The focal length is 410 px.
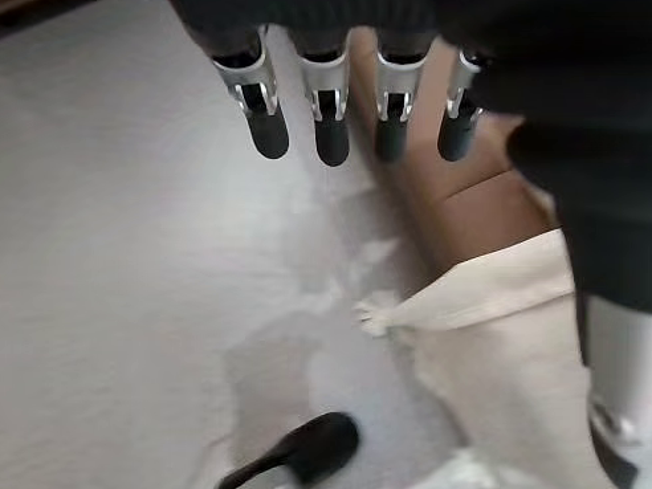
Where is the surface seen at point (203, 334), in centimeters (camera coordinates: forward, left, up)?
(62.7, 18.4, -13.6)

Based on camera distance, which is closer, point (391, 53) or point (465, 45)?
point (465, 45)

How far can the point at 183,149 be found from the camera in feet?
2.427

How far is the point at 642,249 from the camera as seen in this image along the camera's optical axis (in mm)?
62

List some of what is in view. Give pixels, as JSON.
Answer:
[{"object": "blanket", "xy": [477, 296]}]

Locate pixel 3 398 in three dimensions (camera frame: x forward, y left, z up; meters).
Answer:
(0.611, 0.467, -0.224)

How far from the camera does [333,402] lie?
23.13 inches

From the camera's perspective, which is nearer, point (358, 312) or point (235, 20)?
point (235, 20)

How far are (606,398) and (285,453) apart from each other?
0.478m

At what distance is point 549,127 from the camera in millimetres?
64

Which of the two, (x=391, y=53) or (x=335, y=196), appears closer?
(x=391, y=53)

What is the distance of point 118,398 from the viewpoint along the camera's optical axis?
1.977 ft

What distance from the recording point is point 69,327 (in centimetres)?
64.0

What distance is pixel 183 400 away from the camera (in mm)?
597

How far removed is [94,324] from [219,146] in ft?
1.146

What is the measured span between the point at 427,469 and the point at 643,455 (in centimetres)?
54.5

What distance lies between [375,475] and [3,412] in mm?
538

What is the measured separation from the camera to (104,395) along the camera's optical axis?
0.605 m
